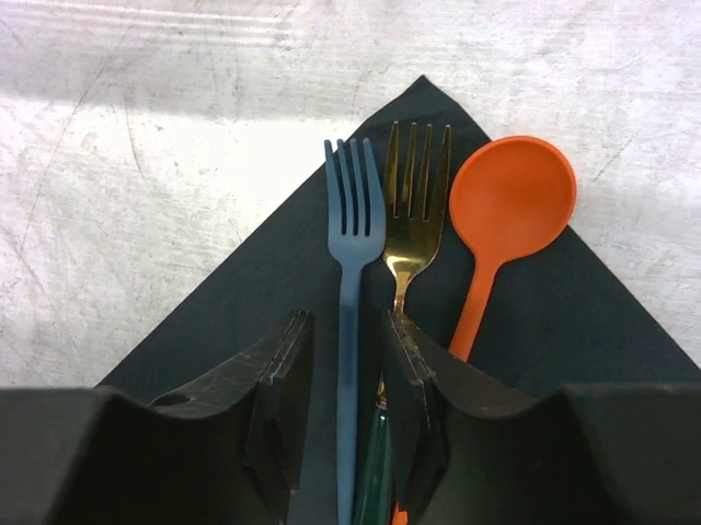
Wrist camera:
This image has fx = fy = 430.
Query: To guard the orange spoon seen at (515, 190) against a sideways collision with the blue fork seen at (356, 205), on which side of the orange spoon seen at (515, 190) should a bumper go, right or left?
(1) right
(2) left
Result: (2) left
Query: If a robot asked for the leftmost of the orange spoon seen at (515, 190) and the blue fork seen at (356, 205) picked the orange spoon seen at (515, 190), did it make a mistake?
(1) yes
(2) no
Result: (1) yes
